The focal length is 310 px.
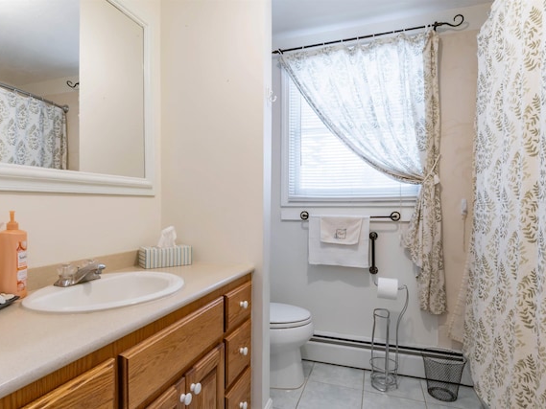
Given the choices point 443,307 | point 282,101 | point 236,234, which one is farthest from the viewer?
point 282,101

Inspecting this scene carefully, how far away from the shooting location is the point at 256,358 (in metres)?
1.46

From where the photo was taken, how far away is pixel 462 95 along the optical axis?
6.71 ft

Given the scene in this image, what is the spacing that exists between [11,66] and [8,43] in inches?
2.7

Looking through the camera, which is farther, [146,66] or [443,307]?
[443,307]

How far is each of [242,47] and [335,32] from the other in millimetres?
1119

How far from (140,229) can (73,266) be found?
441 mm

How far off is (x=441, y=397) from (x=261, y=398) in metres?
1.12

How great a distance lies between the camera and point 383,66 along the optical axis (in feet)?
7.03

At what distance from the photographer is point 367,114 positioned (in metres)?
2.19

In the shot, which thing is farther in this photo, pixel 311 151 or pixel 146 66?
pixel 311 151

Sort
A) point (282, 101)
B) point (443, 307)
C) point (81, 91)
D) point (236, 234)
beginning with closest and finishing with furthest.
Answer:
point (81, 91) < point (236, 234) < point (443, 307) < point (282, 101)

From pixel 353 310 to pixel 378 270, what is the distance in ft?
1.12

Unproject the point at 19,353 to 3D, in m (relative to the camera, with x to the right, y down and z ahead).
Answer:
(-0.46, 0.27, 0.55)

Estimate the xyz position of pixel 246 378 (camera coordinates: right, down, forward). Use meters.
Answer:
(-0.12, 0.77, 1.37)

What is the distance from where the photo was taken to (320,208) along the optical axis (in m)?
2.32

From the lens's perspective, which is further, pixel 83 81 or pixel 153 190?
pixel 153 190

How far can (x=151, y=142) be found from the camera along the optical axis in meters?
1.53

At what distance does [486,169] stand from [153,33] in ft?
6.10

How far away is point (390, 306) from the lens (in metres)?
2.16

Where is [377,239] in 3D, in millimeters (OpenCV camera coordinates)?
(723, 246, 2192)

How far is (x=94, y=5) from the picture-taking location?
48.7 inches

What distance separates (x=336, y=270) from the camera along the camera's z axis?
2.27 m
